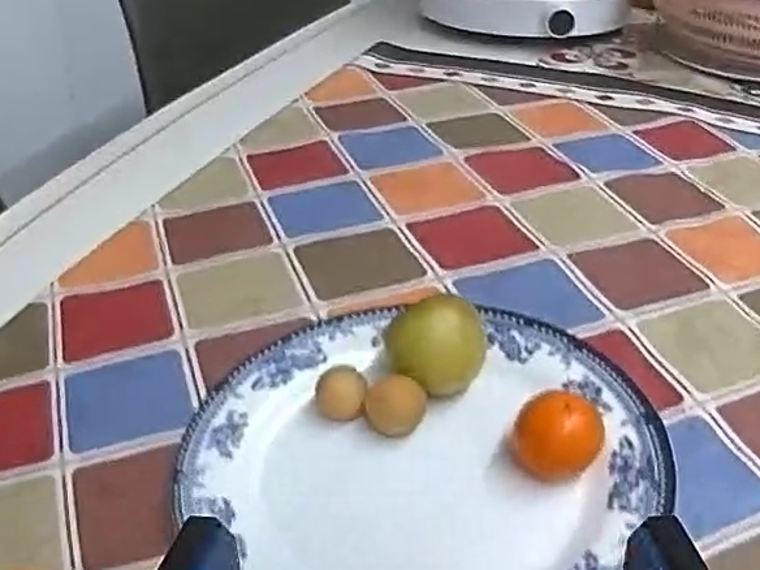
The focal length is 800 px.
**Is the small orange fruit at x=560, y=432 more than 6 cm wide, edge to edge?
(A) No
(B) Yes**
(A)

